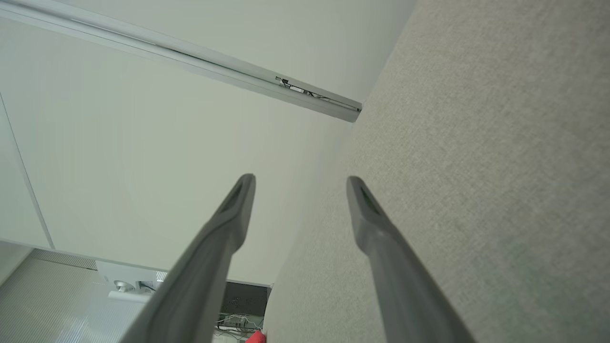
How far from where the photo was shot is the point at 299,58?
0.613 meters

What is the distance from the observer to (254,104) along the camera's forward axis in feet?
2.217

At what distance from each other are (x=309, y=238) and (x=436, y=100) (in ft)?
1.134

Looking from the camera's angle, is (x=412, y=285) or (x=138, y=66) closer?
(x=412, y=285)

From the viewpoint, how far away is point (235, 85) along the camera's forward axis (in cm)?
64.2

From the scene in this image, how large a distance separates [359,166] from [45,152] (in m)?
1.043

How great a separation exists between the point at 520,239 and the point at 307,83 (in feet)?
1.989

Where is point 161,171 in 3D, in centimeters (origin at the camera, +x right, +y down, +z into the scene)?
(-49.3, 0.8, 80.4)

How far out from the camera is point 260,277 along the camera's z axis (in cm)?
120.5

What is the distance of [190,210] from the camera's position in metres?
0.911

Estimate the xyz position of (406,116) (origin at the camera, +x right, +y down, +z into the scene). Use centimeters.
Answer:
(11.0, -5.6, 25.1)

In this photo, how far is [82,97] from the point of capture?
652mm

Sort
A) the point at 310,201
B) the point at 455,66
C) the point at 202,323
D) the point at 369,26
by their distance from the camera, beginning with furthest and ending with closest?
the point at 310,201
the point at 369,26
the point at 455,66
the point at 202,323

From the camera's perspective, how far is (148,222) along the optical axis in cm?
94.6

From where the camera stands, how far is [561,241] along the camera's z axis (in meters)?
0.107

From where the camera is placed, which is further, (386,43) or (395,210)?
(386,43)

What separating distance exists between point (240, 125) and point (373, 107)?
1.547ft

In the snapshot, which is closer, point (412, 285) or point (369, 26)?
point (412, 285)

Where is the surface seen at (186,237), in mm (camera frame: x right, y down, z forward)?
(-507, 294, 1001)

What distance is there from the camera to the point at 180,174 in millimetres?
812

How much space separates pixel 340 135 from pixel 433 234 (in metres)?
0.578

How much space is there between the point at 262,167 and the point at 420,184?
2.105 ft

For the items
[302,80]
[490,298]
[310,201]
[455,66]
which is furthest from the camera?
[310,201]
